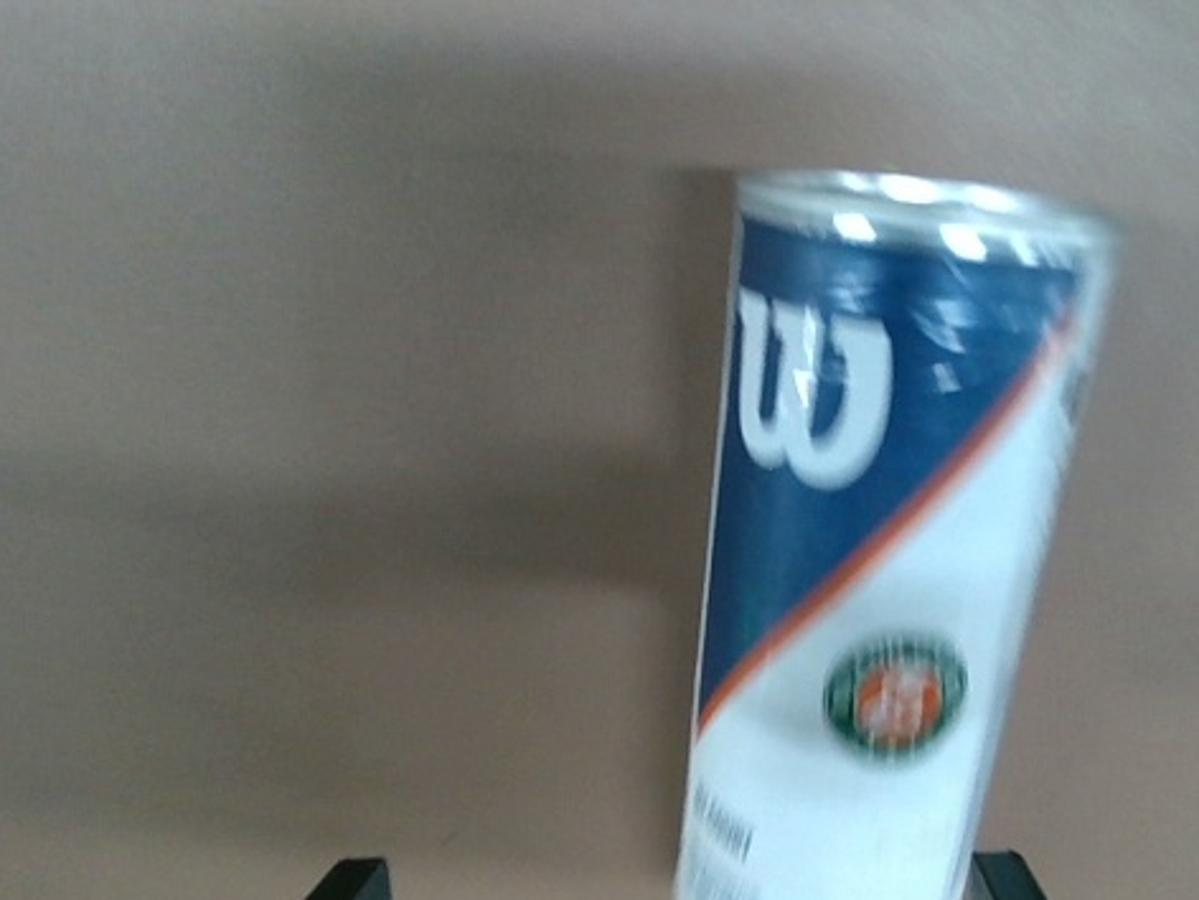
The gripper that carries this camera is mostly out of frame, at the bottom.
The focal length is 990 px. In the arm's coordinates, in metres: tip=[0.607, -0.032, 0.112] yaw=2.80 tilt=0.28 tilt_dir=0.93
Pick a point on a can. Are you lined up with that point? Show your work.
Can: at (913, 316)
Spot straight below the gripper: (713, 710)
Gap right in the image ~ 0.036 m
Gap up in the image ~ 0.086 m
Image right, in the arm's axes = (cos(yaw), sin(yaw)) = (cos(2.80), sin(2.80)) = (-0.942, 0.335)
Image up, in the arm's axes = (-sin(yaw), cos(yaw)) = (-0.335, -0.942)
Move = gap right * image right + gap up * image up = 0.036 * (-0.942, 0.335) + 0.086 * (-0.335, -0.942) = (-0.063, -0.069) m
Target = tip + move = (0.607, -0.032) + (-0.063, -0.069) = (0.544, -0.101) m
Distance to move = sqrt((-0.063)**2 + (-0.069)**2) = 0.093 m
Lined up (within 0.02 m)? 0.093 >= 0.02, so no
